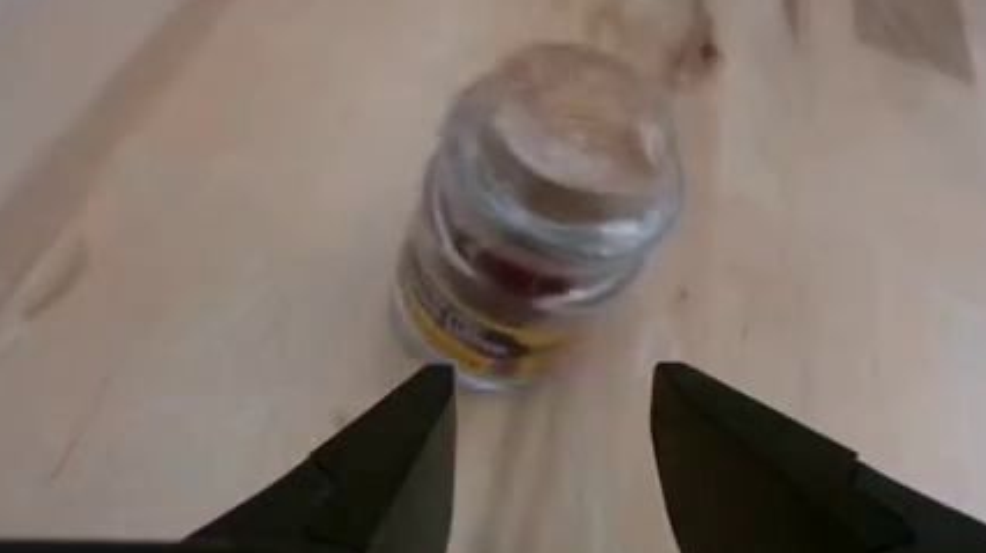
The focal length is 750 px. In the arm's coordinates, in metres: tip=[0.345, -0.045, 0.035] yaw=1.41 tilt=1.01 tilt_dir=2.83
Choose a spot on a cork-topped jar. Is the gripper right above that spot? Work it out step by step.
Cork-topped jar: at (547, 207)
Spot straight below the gripper: (472, 484)
Gap right in the image ≈ -0.002 m
Gap up in the image ≈ 0.023 m
Image right, in the arm's axes = (cos(yaw), sin(yaw)) = (cos(1.41), sin(1.41)) = (0.160, 0.987)
Image up, in the arm's axes = (-sin(yaw), cos(yaw)) = (-0.987, 0.160)
Move = gap right · image right + gap up · image up = -0.002 · (0.160, 0.987) + 0.023 · (-0.987, 0.160) = (-0.023, 0.002) m
Target = tip + move = (0.345, -0.045) + (-0.023, 0.002) = (0.322, -0.043) m
Length of the move = √((-0.023)² + 0.002²) = 0.023 m
Lined up (within 0.02 m)? 0.023 ≥ 0.02, so no
